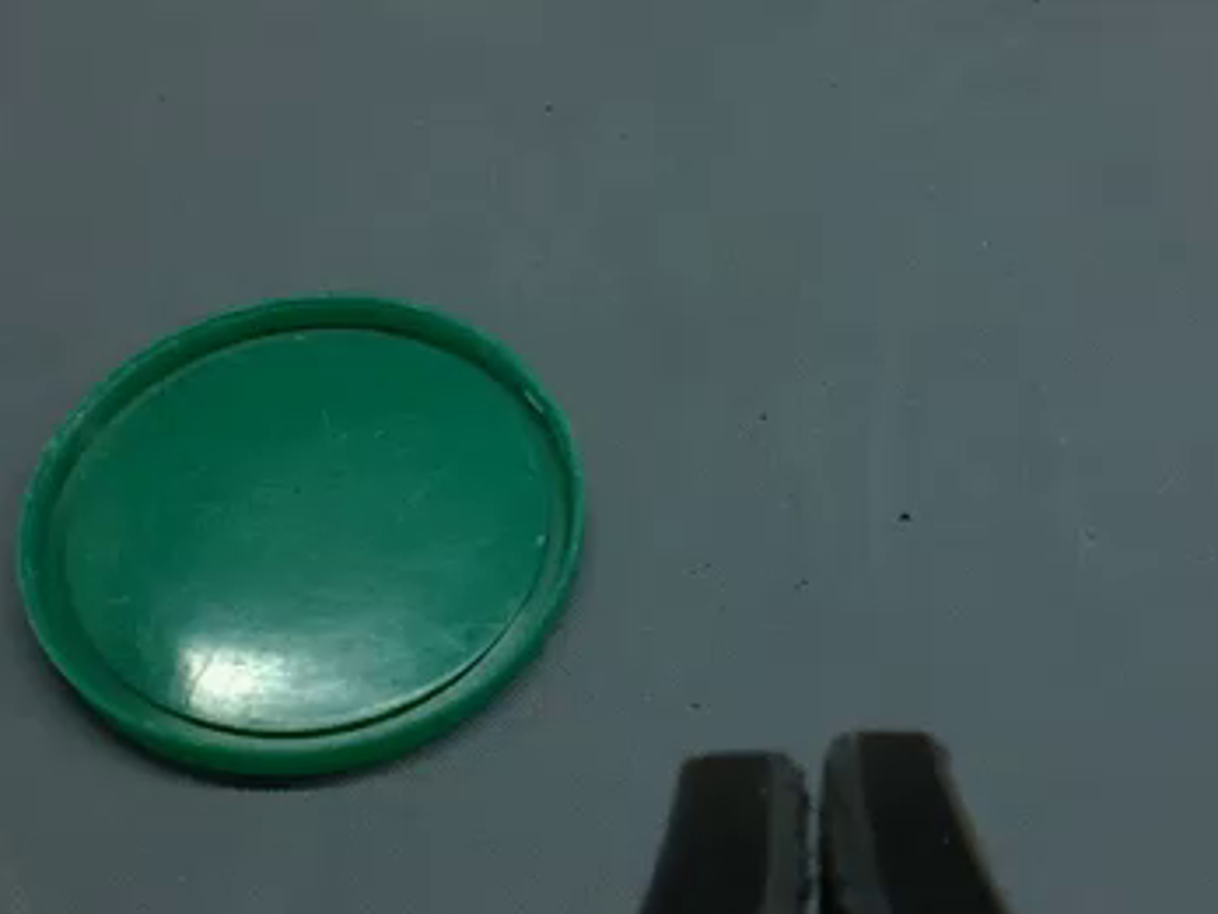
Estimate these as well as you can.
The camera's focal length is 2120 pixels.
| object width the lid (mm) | 85 |
